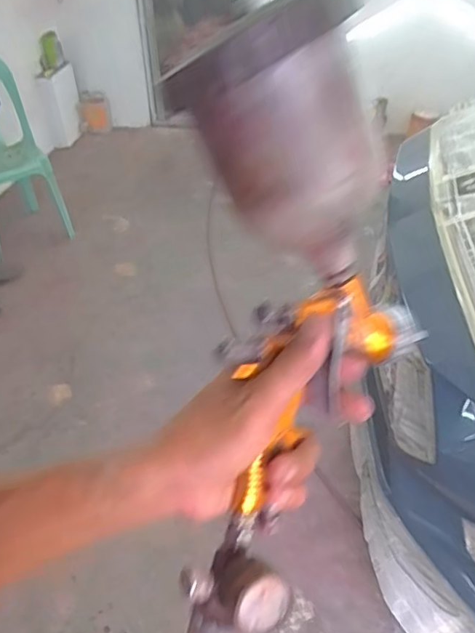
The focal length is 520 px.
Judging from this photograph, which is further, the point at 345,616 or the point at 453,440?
the point at 345,616

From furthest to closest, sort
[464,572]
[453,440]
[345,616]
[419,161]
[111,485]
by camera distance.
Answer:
[419,161] → [345,616] → [464,572] → [453,440] → [111,485]

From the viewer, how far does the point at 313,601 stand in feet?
4.34

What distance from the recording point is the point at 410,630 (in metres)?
1.20

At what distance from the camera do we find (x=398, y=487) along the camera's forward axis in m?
1.36

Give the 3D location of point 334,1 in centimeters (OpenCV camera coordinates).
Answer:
(4.2, -14.1, 25.8)

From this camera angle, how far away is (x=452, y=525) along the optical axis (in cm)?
123.9

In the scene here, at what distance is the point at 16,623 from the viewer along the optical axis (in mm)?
1246

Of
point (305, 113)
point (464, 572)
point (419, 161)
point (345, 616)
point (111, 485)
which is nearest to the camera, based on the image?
point (305, 113)

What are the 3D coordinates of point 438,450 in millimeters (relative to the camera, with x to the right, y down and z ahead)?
(387, 266, 1039)

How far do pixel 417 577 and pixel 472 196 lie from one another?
905mm

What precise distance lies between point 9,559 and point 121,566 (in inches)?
48.87

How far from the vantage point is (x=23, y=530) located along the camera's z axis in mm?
313

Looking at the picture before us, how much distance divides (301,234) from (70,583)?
1.40m

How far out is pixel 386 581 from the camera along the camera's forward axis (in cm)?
124.7

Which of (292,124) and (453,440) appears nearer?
(292,124)

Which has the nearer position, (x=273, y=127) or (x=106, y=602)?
(x=273, y=127)

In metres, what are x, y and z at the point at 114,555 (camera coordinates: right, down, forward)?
(-0.359, 0.699, 1.419)

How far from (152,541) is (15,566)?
1.23 metres

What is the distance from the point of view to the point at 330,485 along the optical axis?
1493 millimetres

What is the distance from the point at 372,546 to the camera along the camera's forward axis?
4.328 feet

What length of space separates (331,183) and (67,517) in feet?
0.82

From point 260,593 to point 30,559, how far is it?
15.1cm
